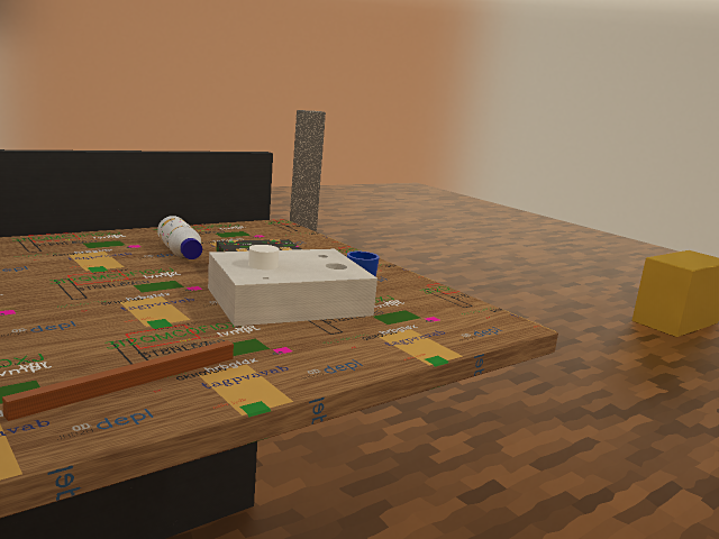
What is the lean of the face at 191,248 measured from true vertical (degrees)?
1 deg
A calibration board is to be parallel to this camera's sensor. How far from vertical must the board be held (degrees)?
16 deg
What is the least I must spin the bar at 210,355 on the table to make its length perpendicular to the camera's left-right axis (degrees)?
43 deg
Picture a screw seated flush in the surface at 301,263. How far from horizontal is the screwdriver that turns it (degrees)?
90 deg
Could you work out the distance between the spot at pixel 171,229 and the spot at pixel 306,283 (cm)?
32 centimeters
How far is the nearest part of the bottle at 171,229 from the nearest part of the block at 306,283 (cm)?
11 centimeters
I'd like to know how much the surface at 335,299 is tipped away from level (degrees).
90 deg
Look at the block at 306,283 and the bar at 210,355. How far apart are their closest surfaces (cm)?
8 centimeters
